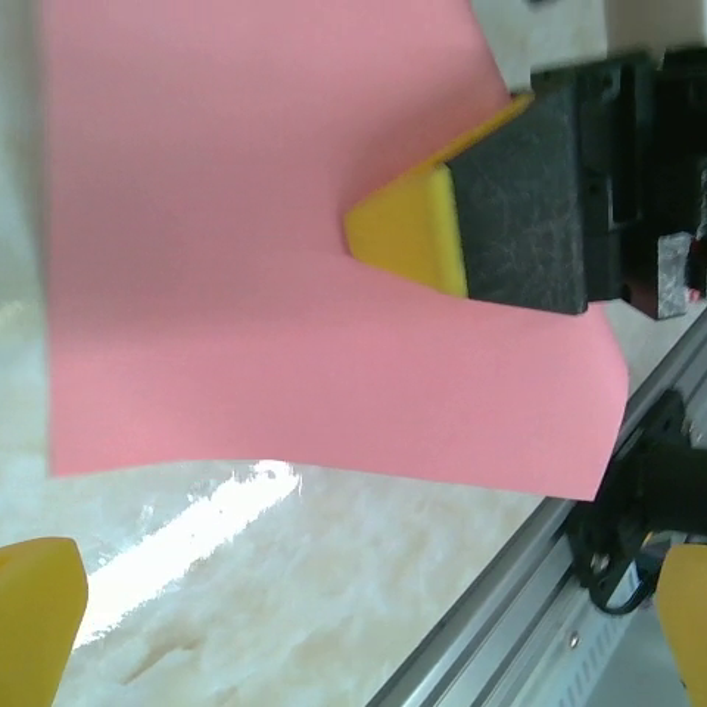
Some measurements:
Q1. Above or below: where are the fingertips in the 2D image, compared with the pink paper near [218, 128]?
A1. Below.

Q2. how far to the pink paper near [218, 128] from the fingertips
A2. 5 inches.

